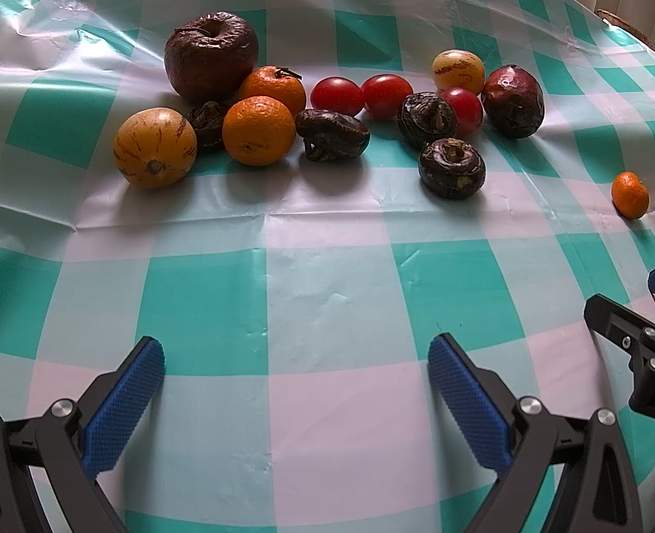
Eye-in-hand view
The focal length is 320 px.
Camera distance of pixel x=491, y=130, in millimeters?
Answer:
223 millimeters
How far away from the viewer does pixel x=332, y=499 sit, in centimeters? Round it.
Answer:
9 centimeters
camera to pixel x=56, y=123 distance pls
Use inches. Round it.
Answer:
4 inches
